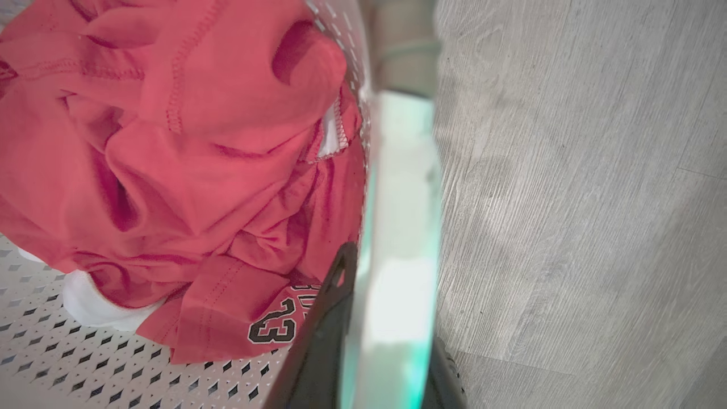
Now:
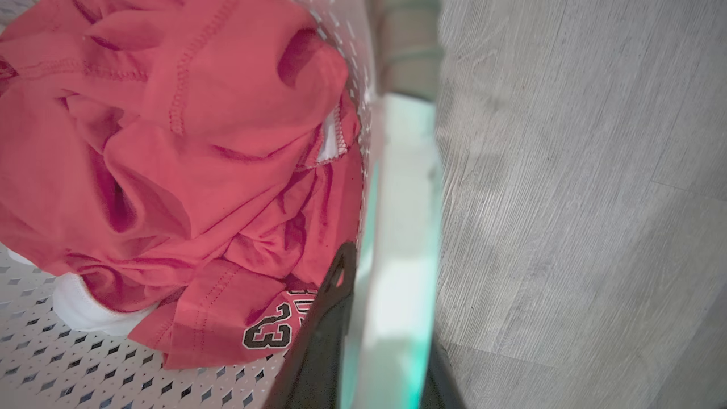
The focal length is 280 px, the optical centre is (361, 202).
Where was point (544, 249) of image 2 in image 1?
[560, 246]
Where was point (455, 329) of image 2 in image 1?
[463, 336]
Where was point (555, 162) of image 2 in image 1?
[571, 150]
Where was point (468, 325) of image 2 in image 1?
[476, 331]
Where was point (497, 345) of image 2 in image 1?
[509, 352]
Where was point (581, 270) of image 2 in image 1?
[601, 269]
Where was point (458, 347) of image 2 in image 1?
[467, 355]
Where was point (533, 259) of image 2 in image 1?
[547, 258]
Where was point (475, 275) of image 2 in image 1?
[484, 277]
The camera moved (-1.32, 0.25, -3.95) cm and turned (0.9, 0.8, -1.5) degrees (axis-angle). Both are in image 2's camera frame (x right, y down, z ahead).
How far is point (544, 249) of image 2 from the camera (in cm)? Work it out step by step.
Match in image 1: (560, 246)
Lens distortion: small
Corrected for the turn = (560, 246) rotated by (-0.9, -0.8, 1.5) degrees = (553, 255)
Disparity in x = 553 - 544 = 9 px, too small to triangulate
Depth by eye ≈ 41.3 cm
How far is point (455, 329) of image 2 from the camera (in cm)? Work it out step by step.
Match in image 1: (463, 336)
Lens distortion: small
Corrected for the turn = (463, 336) rotated by (-0.9, -0.8, 1.5) degrees = (456, 343)
Disparity in y = 343 - 329 = 14 px
Pixels from centre = 343 - 202 = 141 px
Depth = (focal length · move down - pixels from centre · move ahead) / disparity = (280 · 0.25 - 141 · (-3.95)) / 14 = (70 - (-556.95)) / 14 = 626.95 / 14 = 44.8 cm
